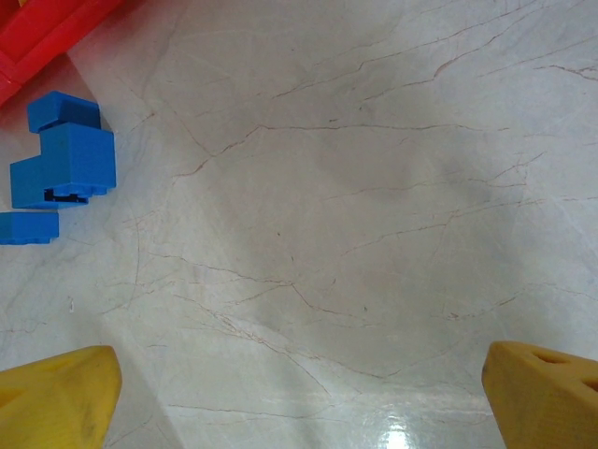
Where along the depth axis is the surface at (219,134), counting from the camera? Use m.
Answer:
0.212
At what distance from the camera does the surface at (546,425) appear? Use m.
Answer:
0.072
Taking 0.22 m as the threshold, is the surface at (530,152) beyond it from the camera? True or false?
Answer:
false
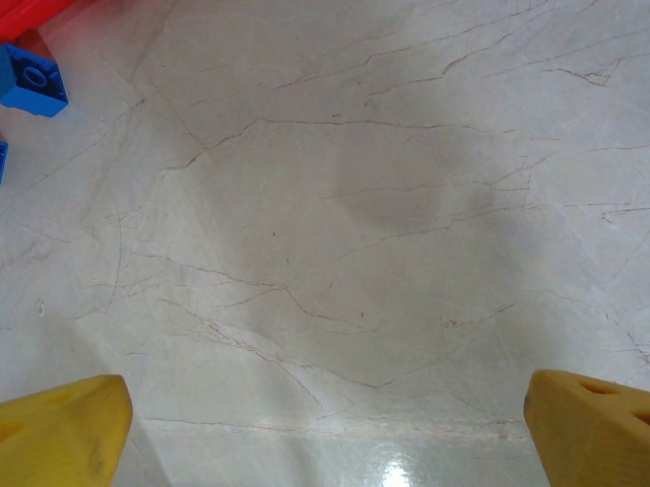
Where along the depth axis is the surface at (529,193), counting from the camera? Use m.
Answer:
0.153
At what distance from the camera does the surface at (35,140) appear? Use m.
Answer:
0.275
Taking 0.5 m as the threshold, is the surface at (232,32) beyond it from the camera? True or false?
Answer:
false
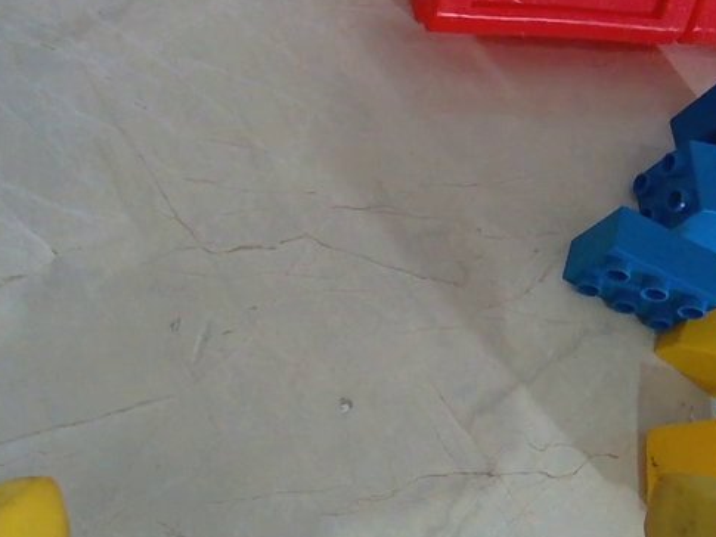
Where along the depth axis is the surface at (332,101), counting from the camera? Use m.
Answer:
0.231
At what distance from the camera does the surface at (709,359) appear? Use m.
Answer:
0.213
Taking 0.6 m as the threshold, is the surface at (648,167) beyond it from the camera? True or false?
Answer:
false
